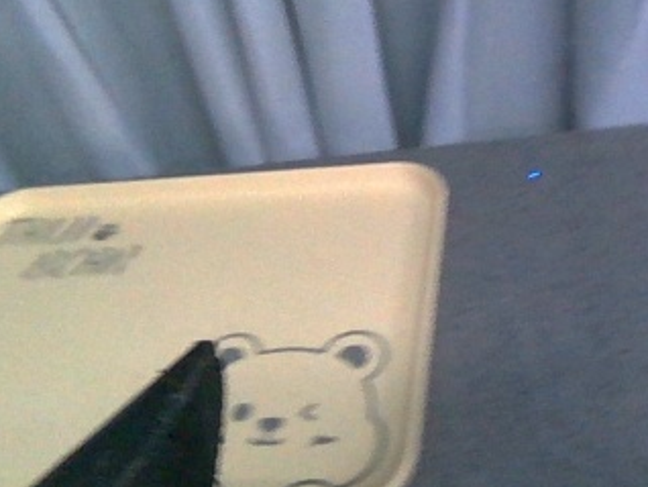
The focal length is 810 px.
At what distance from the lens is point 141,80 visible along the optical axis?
0.537 m

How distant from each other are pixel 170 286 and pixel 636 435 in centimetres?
26.5

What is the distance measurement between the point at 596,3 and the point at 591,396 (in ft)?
0.719

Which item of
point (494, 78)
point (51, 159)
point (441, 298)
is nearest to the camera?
point (441, 298)

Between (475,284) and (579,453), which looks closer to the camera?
(579,453)

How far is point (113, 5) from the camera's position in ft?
1.650

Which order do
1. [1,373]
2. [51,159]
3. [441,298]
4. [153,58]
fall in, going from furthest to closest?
[51,159], [153,58], [1,373], [441,298]

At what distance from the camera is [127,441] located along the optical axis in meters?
0.084

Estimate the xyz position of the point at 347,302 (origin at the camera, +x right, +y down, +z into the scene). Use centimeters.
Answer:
(1.3, 3.0, 42.8)

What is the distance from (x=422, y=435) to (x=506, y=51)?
9.53 inches

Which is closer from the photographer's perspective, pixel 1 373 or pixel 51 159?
pixel 1 373

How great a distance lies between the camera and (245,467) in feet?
1.202

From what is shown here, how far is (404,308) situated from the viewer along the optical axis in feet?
1.353

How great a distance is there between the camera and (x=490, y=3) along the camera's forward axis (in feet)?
1.488

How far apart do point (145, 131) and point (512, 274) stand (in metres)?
0.276

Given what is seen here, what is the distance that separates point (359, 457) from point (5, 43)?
1.149 feet

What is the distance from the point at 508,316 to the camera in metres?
0.393

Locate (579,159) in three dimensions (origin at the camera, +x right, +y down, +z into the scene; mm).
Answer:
(152, -50, 468)

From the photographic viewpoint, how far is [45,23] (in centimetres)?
49.1

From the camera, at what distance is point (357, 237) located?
464 millimetres

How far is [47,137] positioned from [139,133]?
6.6 centimetres

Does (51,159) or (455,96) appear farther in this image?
(51,159)

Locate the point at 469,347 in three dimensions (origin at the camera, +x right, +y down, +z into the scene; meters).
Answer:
(0.070, 0.049, 0.384)
